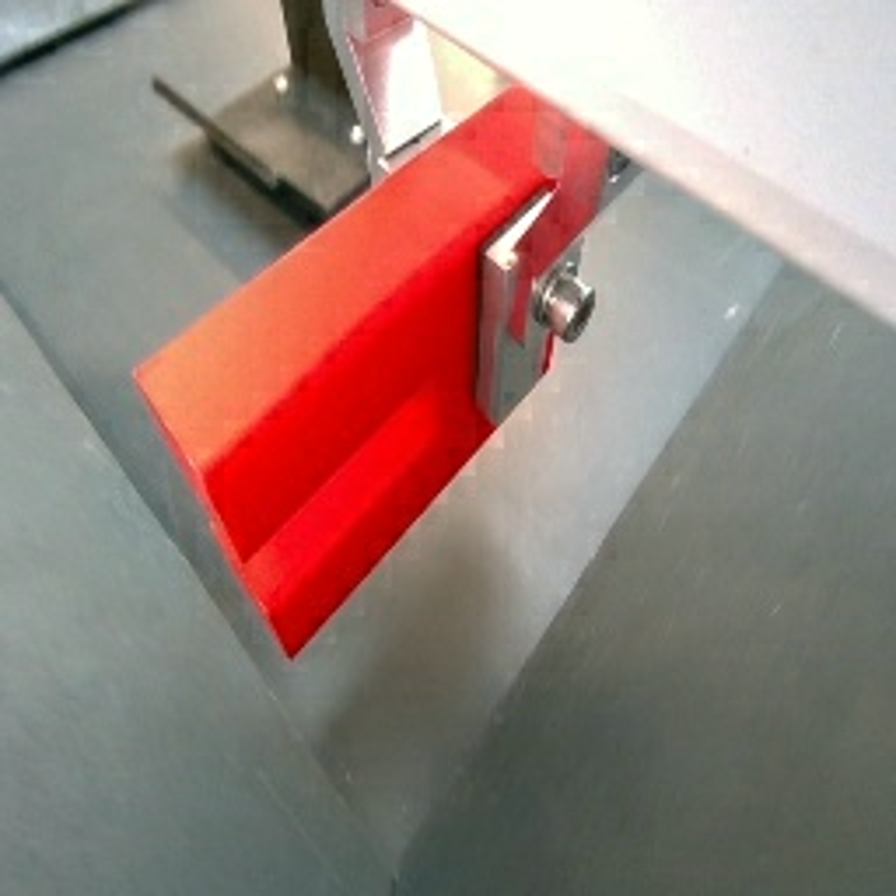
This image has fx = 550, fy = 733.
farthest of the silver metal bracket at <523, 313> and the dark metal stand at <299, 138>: The dark metal stand
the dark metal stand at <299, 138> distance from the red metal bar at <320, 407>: 11.6 in
